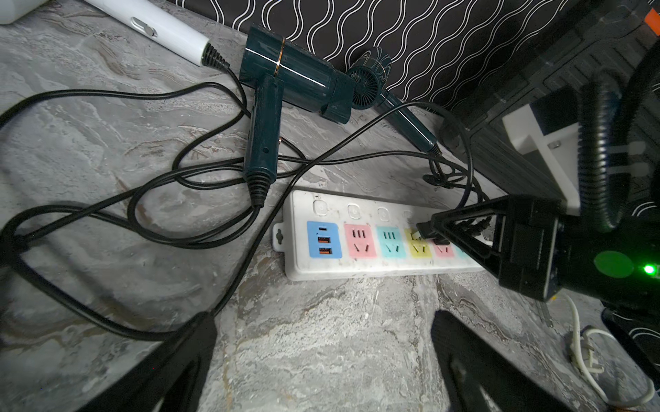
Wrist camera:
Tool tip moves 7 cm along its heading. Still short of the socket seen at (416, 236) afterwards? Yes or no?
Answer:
Yes
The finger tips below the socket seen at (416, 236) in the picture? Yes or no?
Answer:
Yes.
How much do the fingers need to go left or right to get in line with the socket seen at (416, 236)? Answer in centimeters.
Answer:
11.0 cm right, roughly.
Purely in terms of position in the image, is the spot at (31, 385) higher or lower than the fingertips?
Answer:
In the image, the spot at (31, 385) appears lower than the fingertips.
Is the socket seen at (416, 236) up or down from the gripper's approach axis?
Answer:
It's down in the gripper's frame.
